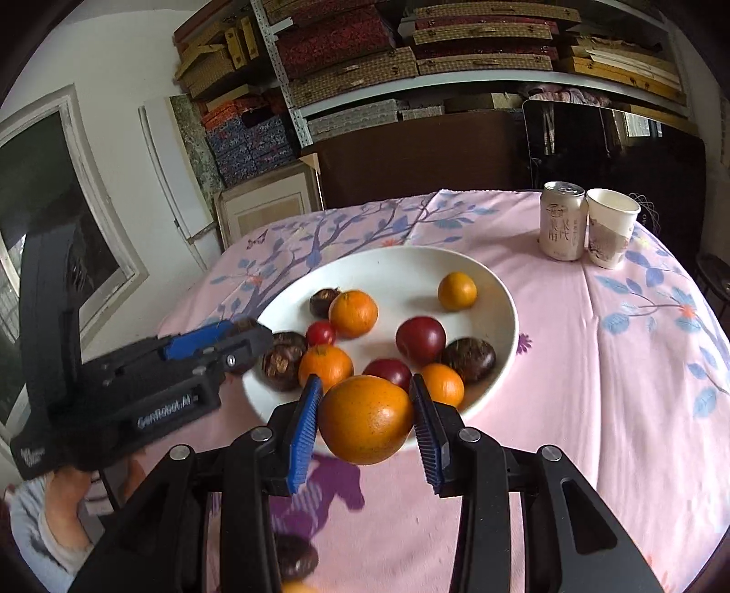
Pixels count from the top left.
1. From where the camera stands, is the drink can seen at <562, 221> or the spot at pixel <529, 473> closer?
The spot at pixel <529, 473>.
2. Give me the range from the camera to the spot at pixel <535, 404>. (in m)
0.178 m.
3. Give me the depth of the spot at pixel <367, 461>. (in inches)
3.7 in.
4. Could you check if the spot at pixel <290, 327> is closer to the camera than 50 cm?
Yes.
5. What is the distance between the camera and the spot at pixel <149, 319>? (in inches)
40.8 in.
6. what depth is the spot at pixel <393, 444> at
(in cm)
9.4 cm.
